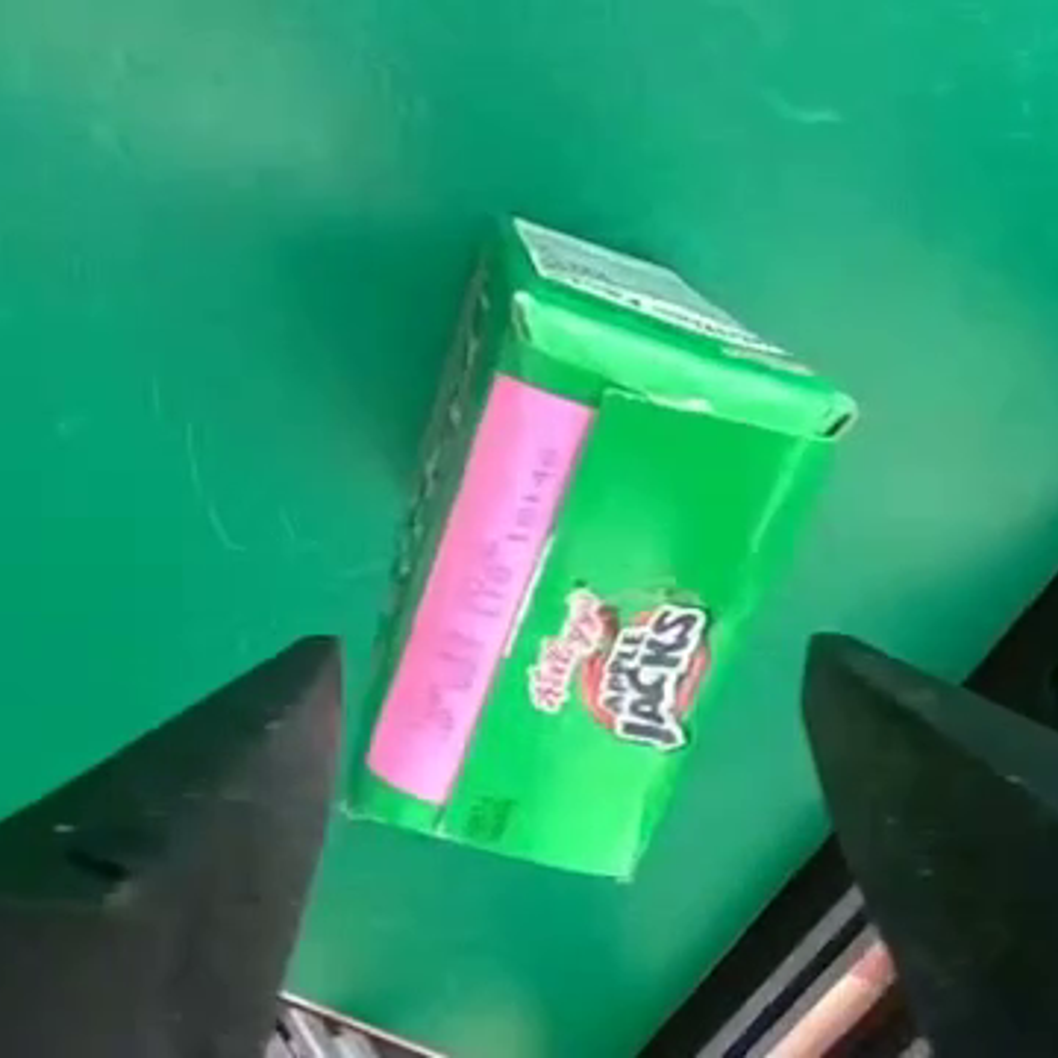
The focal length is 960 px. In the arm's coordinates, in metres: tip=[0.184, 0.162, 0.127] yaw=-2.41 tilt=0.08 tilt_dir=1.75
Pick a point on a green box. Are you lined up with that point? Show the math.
Green box: at (633, 430)
Where the gripper would land: (594, 667)
Error right in the picture ≈ 0.003 m
Error up in the picture ≈ 0.028 m
Picture right, in the arm's axes = (cos(yaw), sin(yaw)) = (cos(-2.41), sin(-2.41)) = (-0.744, -0.668)
Picture up, in the arm's axes = (-sin(yaw), cos(yaw)) = (0.668, -0.744)
Move = error right · picture right + error up · picture up = 0.003 · (-0.744, -0.668) + 0.028 · (0.668, -0.744) = (0.016, -0.023) m
Target = tip + move = (0.184, 0.162) + (0.016, -0.023) = (0.200, 0.139) m
Length of the move = √(0.016² + (-0.023)²) = 0.028 m
Lined up (within 0.02 m)? 0.028 ≥ 0.02, so no
